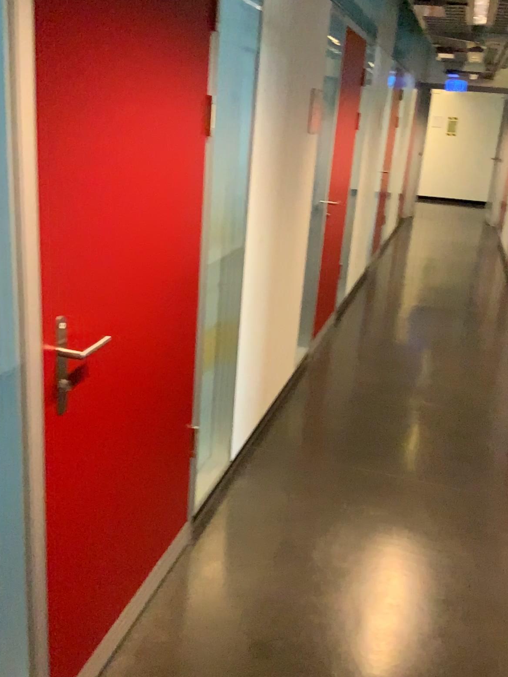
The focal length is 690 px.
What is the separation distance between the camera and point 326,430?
12.0 feet

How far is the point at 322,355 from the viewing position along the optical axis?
15.6 ft

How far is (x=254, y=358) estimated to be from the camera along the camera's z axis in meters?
3.22

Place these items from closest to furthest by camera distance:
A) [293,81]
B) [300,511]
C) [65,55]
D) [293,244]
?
[65,55] → [300,511] → [293,81] → [293,244]

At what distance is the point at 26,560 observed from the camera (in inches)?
61.5

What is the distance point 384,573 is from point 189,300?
4.09 feet

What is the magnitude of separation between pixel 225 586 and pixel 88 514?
830 millimetres

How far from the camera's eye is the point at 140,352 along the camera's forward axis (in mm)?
1949

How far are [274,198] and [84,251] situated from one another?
65.3 inches

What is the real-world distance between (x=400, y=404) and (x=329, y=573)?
1715 mm

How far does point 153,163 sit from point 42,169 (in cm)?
53

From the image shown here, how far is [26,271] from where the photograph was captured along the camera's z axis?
1.35m

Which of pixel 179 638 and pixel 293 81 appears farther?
pixel 293 81

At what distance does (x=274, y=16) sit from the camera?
2.73m

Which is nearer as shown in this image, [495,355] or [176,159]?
[176,159]

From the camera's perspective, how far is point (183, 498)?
2.52 meters

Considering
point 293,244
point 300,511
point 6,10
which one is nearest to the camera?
point 6,10

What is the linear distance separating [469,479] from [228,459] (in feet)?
3.78

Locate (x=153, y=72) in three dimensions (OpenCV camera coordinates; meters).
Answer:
(-0.25, -0.67, 1.73)

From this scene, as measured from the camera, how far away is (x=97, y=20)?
1437 mm

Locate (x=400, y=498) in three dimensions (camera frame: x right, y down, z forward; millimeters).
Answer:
(653, 711, 3076)

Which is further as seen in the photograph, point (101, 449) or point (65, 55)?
point (101, 449)

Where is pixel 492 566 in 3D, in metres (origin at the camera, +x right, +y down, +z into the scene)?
(0.91, 0.87, 2.64)
